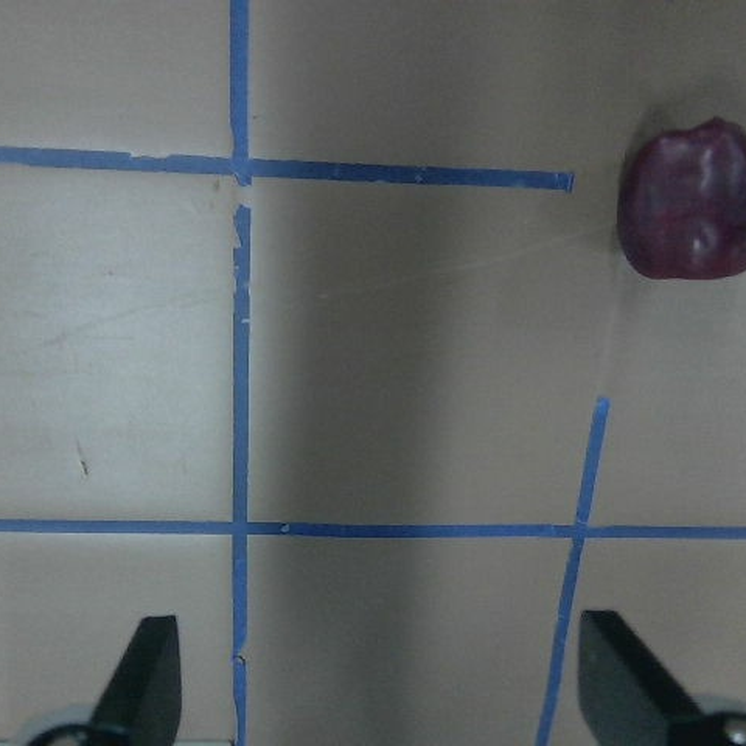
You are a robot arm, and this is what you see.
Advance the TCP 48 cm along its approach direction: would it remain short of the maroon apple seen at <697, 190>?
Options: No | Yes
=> No
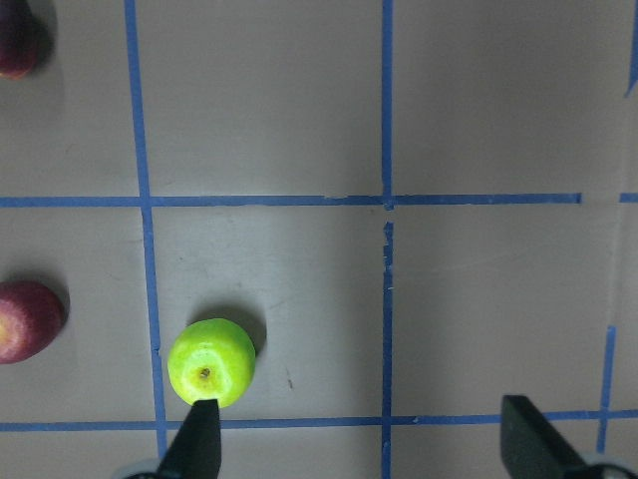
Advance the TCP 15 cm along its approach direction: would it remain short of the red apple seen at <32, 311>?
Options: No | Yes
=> Yes
